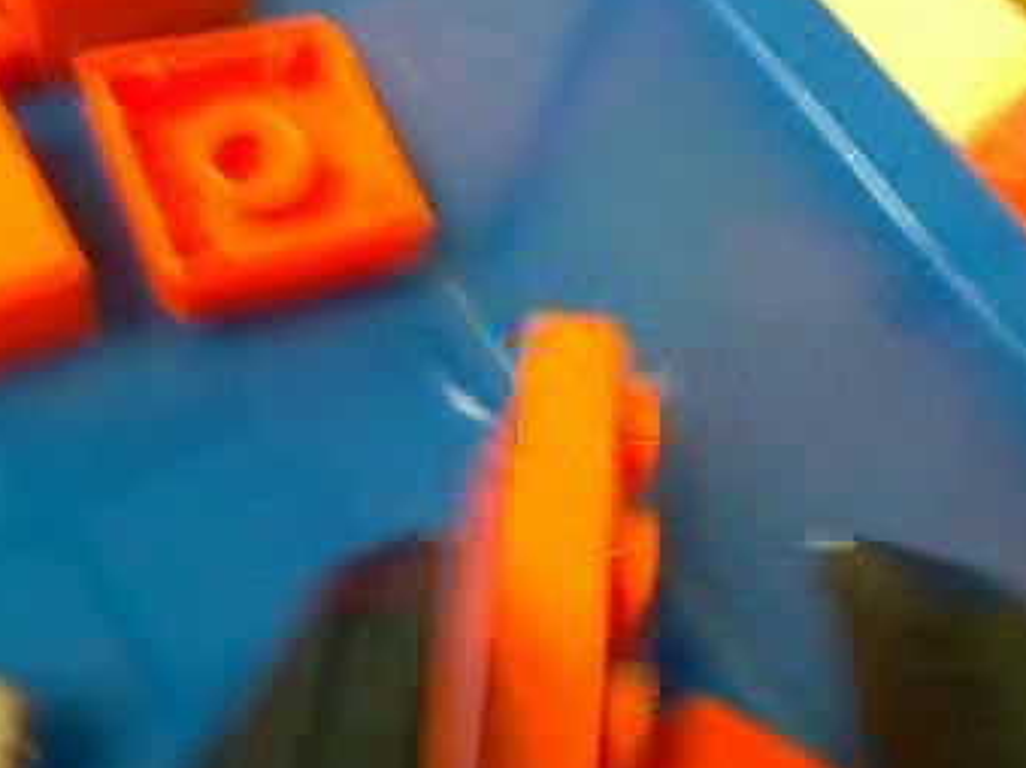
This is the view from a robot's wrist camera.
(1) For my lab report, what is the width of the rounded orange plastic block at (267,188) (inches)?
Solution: about 1.3in
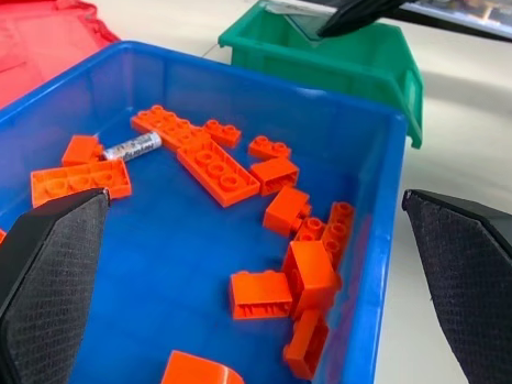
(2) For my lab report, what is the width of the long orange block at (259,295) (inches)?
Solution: about 1.3in
